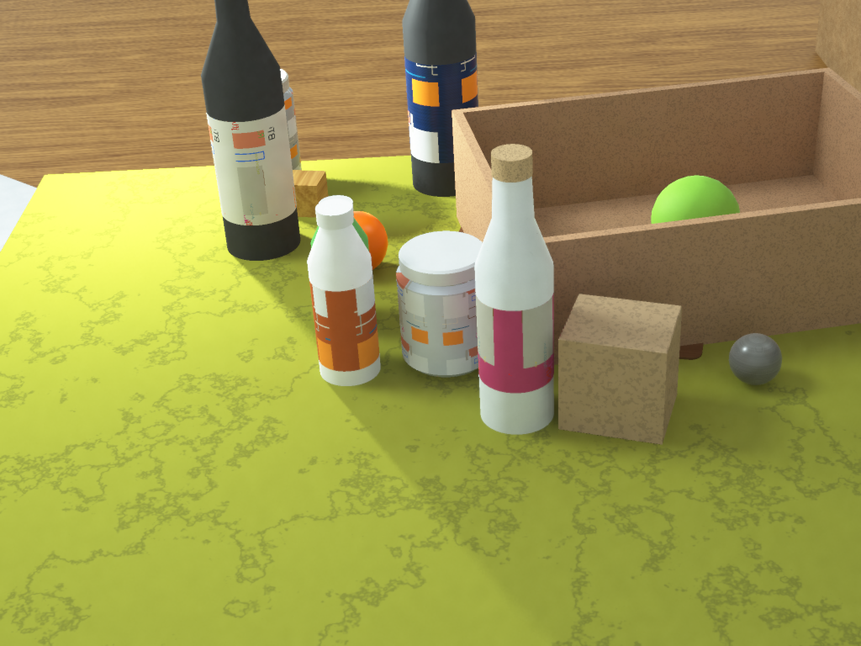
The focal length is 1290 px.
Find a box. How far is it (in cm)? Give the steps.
Position in the image: (619, 368)
Edges: (609, 436), (625, 299)
Size in the image = √((625 − 609)² + (436 − 299)²) = 138 px
Real size ≈ 10.9 cm
Distance = focal length × real size / size in the image = 1290 × 10.9 / 138 = 101.9 cm
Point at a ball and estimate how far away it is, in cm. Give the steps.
Position in the image: (755, 359)
Edges: (729, 359), (781, 359)
Size in the image = 781 − 729 = 52 px
Real size ≈ 4.1 cm
Distance = focal length × real size / size in the image = 1290 × 4.1 / 52 = 101.7 cm
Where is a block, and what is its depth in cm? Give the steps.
Position in the image: (309, 191)
Edges: (309, 171), (314, 217)
Size in the image = √((314 − 309)² + (217 − 171)²) = 46 px
Real size ≈ 5.0 cm
Distance = focal length × real size / size in the image = 1290 × 5.0 / 46 = 140.2 cm
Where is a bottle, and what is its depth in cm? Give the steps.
Position in the image: (343, 298)
Edges: (333, 199), (351, 385)
Size in the image = √((351 − 333)² + (385 − 199)²) = 187 px
Real size ≈ 16.2 cm
Distance = focal length × real size / size in the image = 1290 × 16.2 / 187 = 111.8 cm
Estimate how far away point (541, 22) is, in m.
4.546
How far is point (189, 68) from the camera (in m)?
4.330
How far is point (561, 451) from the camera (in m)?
1.007
